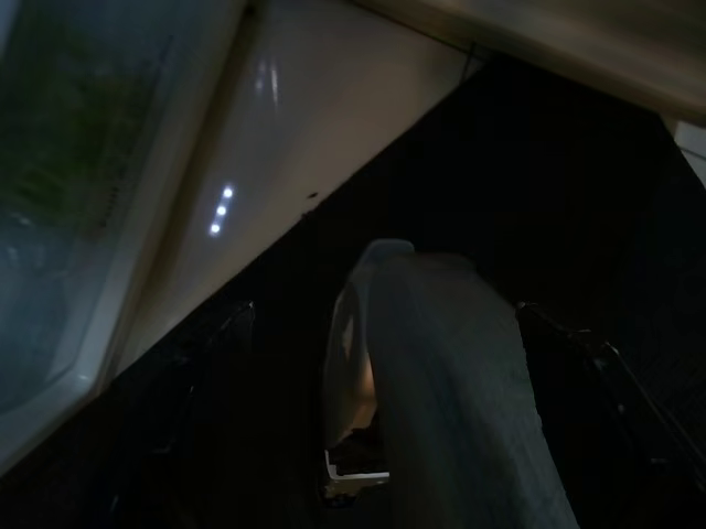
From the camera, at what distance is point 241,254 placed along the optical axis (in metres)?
0.48

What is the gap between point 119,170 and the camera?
35.5cm

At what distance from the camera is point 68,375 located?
0.36 meters

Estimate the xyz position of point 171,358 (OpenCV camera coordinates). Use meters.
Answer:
(-0.035, 0.018, 0.083)

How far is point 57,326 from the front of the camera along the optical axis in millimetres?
339

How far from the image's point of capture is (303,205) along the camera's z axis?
0.49 meters

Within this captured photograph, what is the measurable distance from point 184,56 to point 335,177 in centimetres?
18.9

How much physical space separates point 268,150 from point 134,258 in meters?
0.18

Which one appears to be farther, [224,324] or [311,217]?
[311,217]

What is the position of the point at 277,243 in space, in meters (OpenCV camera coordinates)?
(-0.088, -0.022, 0.483)

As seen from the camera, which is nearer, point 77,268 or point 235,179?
point 77,268

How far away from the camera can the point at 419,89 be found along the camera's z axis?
529 millimetres

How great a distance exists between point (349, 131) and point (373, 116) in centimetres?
3.5

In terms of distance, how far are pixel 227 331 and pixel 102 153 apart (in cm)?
30.4

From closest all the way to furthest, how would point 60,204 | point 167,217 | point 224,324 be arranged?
point 224,324 → point 60,204 → point 167,217

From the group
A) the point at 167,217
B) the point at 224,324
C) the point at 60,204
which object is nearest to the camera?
the point at 224,324

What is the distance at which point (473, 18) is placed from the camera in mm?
501

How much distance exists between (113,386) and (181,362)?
1.306 feet

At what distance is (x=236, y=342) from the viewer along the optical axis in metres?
0.10

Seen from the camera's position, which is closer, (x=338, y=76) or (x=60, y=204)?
(x=60, y=204)

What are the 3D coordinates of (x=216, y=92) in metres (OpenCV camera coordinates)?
(-0.153, -0.185, 0.480)

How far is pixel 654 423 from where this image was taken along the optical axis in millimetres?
68

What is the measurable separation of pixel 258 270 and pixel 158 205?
0.391ft
